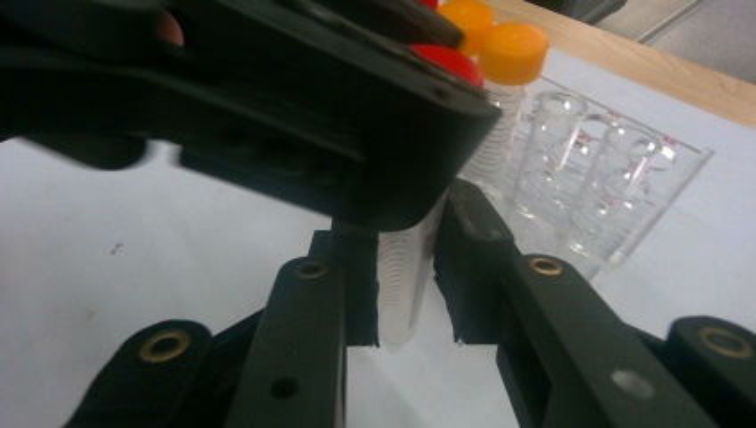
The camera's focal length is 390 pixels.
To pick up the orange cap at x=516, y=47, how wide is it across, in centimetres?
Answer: 1.9cm
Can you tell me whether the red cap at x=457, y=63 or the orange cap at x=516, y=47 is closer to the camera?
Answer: the red cap
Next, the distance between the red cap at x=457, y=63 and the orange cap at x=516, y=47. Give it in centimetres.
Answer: 5.0cm
